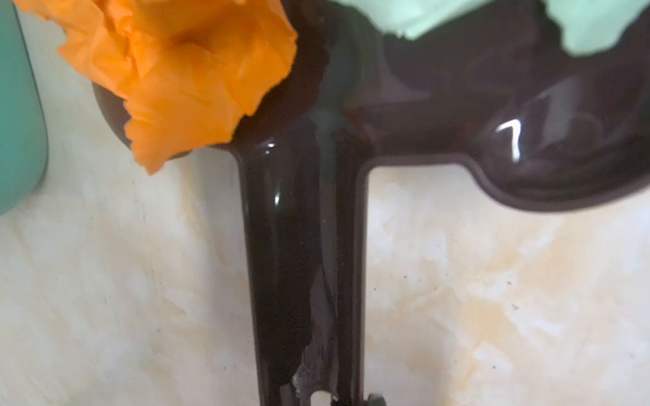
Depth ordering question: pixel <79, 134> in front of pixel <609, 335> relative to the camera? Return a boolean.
False

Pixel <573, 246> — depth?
85 millimeters.

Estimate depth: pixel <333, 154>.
79 millimeters.

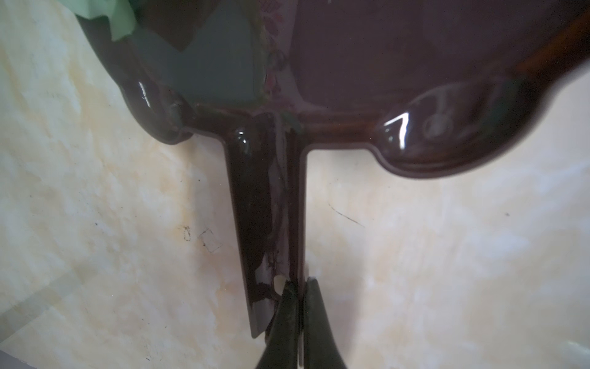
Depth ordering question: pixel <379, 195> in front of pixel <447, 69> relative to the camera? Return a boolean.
False

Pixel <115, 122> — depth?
107 millimeters.

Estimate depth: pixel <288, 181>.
83 millimeters.

